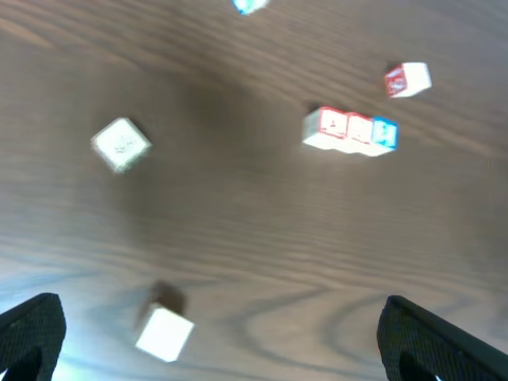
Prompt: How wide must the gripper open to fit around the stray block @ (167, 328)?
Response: approx. 34 millimeters

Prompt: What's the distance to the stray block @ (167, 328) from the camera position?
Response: approx. 258 millimeters

